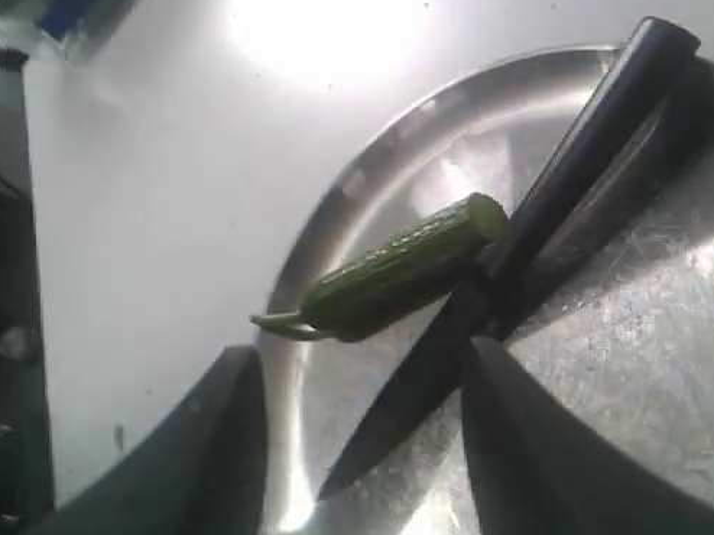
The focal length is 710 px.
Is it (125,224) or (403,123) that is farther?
(125,224)

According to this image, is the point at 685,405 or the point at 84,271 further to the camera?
the point at 84,271

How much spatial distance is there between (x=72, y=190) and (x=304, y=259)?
1.140 ft

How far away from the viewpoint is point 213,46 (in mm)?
579

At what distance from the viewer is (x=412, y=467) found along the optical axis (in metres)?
0.289

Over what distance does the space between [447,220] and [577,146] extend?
0.201 ft

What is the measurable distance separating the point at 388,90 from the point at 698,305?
221 mm

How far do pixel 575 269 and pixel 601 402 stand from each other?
2.00 inches

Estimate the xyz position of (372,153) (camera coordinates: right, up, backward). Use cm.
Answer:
(0.8, 6.2, -38.3)

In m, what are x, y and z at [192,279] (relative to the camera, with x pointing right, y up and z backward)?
(-0.105, -0.008, -0.454)

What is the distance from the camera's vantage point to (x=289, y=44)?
500 millimetres

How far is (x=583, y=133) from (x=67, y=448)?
1.225 feet

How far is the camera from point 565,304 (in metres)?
0.272

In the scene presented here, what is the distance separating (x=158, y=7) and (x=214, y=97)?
0.712 feet

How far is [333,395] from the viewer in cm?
33.6

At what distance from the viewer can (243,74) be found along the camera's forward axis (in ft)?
1.726

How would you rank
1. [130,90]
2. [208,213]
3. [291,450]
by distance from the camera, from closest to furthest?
[291,450]
[208,213]
[130,90]

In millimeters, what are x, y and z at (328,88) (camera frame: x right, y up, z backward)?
(-18, 113, -445)

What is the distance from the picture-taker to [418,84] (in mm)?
391

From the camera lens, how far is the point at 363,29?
0.447 m

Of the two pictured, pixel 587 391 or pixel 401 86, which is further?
pixel 401 86

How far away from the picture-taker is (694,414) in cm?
23.3

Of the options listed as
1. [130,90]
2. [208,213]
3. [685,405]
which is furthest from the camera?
[130,90]
